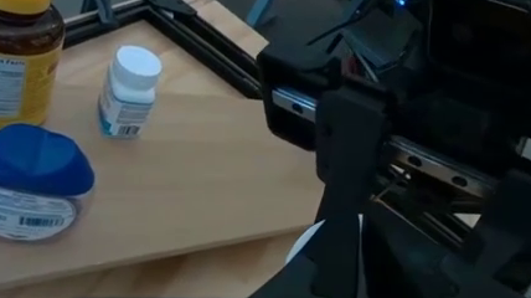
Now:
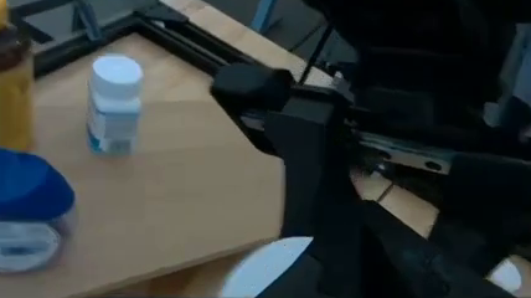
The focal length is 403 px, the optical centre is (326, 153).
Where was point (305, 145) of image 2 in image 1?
moved
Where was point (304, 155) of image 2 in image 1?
moved
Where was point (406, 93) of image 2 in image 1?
moved
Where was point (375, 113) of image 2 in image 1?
moved
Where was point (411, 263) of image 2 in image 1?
on the gripper
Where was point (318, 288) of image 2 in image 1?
on the gripper
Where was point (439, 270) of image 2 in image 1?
on the gripper
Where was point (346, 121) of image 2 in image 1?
moved
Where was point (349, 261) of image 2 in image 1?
on the gripper
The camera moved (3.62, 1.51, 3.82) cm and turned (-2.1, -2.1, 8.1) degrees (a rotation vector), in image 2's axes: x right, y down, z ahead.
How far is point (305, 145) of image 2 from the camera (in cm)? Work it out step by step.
Match in image 1: it moved, so can't triangulate
Depth by eye ≈ 12.6 cm
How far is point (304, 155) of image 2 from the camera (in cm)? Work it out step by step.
Match in image 1: it moved, so can't triangulate
Depth by eye ≈ 12.9 cm
